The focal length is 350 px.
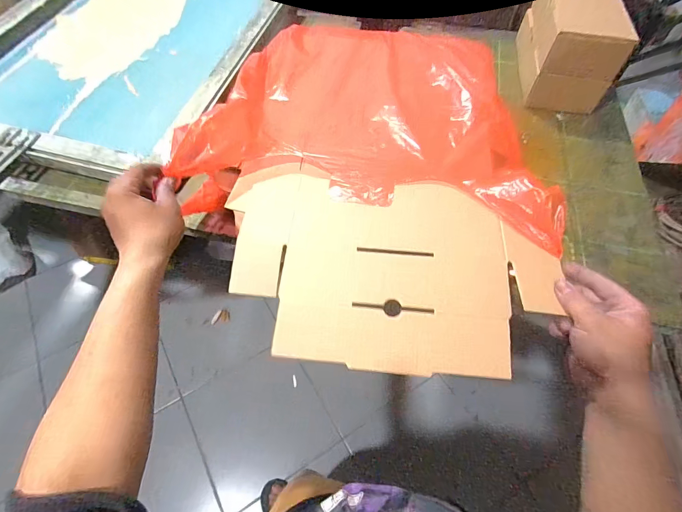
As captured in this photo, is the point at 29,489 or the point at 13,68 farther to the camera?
the point at 13,68

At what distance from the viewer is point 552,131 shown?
22.07 inches

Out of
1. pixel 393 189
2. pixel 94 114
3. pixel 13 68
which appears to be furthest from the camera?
pixel 13 68

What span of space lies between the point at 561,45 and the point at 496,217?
12.74 inches

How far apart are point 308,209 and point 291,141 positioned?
0.094 m

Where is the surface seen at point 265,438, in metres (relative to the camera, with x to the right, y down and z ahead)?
(-0.257, 0.618, 1.196)

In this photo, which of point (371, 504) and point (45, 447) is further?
point (371, 504)

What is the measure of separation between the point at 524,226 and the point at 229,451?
120.3 cm

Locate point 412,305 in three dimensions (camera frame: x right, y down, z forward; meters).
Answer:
(0.069, 0.048, 0.345)

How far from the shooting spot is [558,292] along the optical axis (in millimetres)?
333

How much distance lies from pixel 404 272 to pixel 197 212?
285 mm

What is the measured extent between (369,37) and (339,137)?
0.811ft

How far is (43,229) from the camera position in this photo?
5.275 feet

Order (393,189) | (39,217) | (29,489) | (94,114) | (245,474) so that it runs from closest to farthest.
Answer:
(29,489) < (393,189) < (94,114) < (245,474) < (39,217)

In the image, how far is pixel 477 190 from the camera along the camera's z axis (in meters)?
0.397

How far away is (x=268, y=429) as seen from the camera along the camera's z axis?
1209 millimetres

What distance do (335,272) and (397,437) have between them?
101.9 cm

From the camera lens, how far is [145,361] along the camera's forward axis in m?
0.300

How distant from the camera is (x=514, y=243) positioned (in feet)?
1.220

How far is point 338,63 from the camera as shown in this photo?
53.6 cm

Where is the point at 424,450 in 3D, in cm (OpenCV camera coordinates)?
(27.3, 63.0, 114.9)

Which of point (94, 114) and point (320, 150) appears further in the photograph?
point (94, 114)

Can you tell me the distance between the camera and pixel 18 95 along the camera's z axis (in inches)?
23.16
